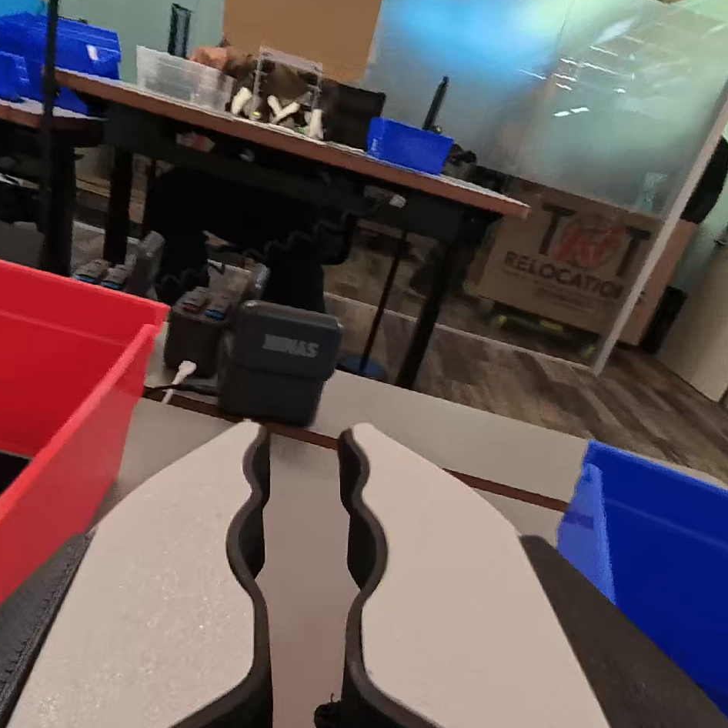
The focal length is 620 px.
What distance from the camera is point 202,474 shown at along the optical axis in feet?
0.345

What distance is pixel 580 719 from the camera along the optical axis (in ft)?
0.212

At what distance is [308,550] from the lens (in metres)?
0.334

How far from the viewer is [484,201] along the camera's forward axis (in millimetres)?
1643

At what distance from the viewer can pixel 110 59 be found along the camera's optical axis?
78.37 inches

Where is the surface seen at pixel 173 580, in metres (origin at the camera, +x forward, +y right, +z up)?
(0.080, -0.027, -0.031)

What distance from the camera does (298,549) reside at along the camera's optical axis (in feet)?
1.088

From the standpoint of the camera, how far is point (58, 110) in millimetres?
1846

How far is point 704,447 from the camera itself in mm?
3335

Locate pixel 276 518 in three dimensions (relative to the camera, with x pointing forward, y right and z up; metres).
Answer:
(0.354, -0.054, -0.097)

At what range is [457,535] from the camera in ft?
0.307
